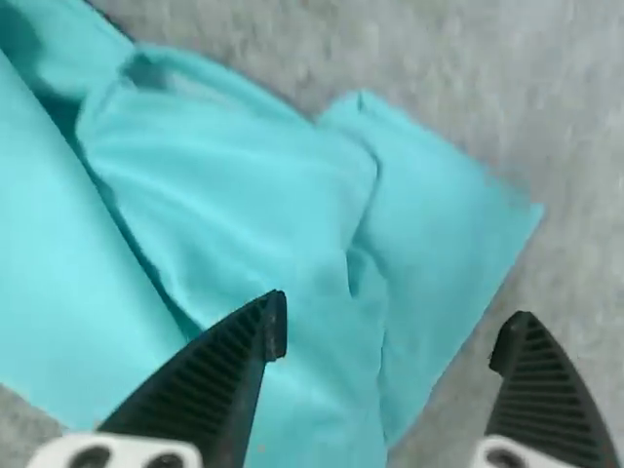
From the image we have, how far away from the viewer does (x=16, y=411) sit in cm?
19.5

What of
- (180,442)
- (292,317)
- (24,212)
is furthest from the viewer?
(292,317)

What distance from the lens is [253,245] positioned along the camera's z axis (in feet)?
0.607

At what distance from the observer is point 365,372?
20.6cm

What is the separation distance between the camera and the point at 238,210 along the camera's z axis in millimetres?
182

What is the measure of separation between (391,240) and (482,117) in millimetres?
69

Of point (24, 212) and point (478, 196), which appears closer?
point (24, 212)

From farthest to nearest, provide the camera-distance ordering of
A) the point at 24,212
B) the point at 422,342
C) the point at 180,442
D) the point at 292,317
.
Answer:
the point at 422,342 > the point at 292,317 > the point at 24,212 > the point at 180,442

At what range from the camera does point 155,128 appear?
0.559 feet

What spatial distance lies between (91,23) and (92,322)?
11.2 centimetres

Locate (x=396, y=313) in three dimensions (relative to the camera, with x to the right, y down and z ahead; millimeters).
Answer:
(37, 39, 216)

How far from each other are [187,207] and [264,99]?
53 millimetres

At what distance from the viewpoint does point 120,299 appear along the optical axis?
17.4 cm

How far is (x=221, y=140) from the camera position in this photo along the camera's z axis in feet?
0.576

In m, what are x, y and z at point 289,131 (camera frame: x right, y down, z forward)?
(-0.013, -0.042, 0.178)

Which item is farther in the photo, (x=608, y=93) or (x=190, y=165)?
(x=608, y=93)

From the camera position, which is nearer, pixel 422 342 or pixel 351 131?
pixel 351 131

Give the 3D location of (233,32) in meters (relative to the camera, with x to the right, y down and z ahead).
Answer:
(-0.034, -0.079, 0.172)

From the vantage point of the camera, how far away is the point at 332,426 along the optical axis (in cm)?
19.9

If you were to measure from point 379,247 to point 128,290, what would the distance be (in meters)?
0.109

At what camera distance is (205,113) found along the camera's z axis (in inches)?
6.79

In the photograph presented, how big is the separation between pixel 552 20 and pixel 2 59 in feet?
0.715

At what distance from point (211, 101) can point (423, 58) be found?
0.298 ft
